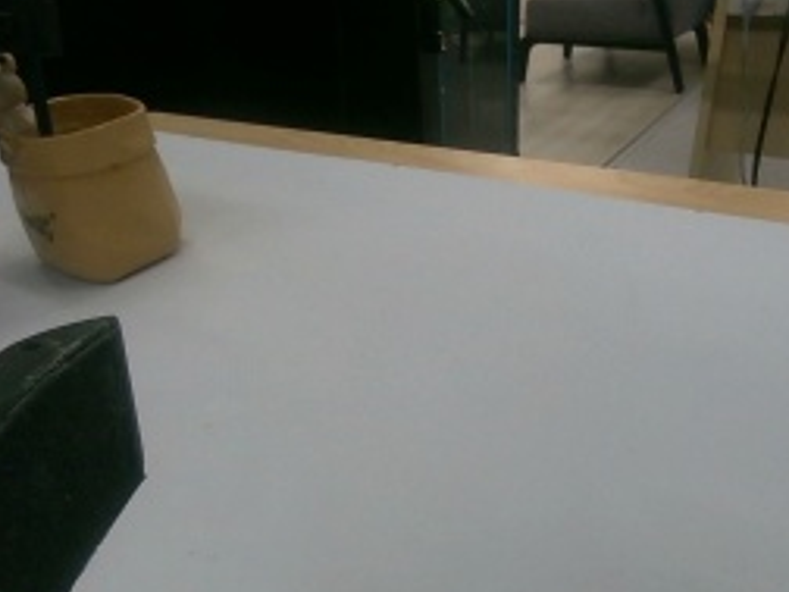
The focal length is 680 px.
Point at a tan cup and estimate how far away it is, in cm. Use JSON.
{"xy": [92, 189], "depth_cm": 32.5}
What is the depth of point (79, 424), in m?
0.076
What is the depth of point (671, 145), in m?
2.556
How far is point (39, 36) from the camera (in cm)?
29.8
